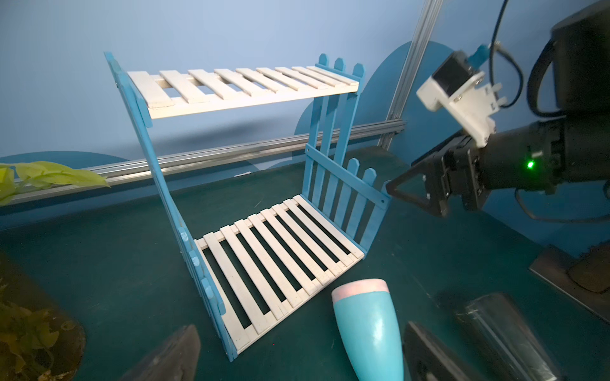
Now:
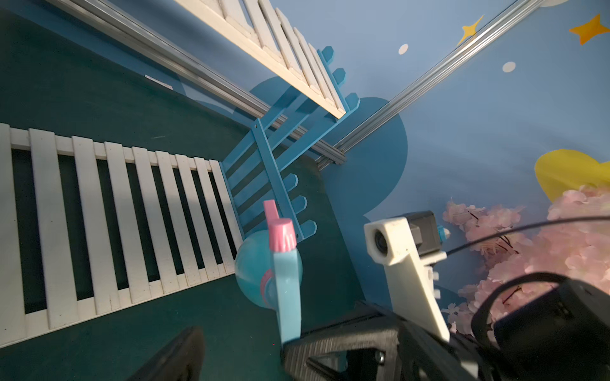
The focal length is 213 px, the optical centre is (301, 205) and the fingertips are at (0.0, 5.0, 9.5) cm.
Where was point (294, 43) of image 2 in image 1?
[296, 75]
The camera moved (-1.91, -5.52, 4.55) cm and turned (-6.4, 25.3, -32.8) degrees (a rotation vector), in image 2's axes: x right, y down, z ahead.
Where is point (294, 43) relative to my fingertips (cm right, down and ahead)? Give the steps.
Same point in image 1: (296, 75)
Lens distortion: small, but non-square pixels can throw off triangulation
Depth: about 22.2 cm
Right of the camera: about -0.7 cm
Down from the camera: about -15.8 cm
Offset = (right, down, depth) - fingertips = (-0.7, -15.8, 22.2) - (0.0, 5.0, 9.5) = (-0.7, -20.8, 12.7) cm
Would closing now pinch that exact spot? no
